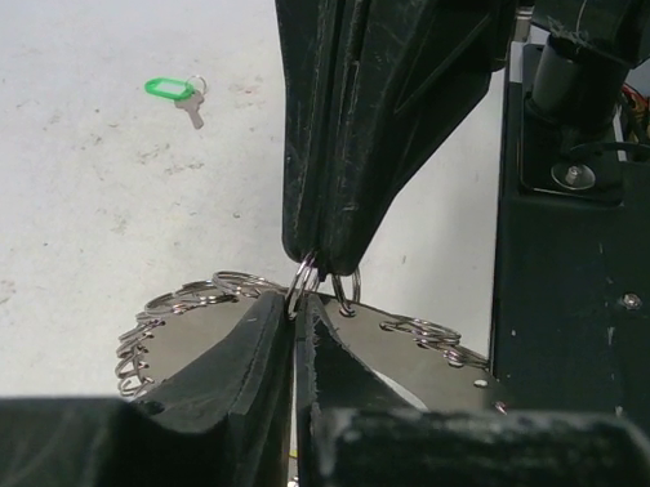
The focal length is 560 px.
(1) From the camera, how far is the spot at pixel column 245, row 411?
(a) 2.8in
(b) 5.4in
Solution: a
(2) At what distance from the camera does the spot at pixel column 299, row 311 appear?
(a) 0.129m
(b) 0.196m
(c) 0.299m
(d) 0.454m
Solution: a
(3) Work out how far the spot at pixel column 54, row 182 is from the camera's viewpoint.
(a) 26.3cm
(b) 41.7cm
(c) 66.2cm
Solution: b
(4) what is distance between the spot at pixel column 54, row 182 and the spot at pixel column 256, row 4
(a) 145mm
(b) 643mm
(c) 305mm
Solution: c
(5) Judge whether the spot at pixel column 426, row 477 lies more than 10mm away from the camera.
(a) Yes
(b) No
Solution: a
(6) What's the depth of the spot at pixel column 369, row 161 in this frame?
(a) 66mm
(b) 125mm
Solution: b
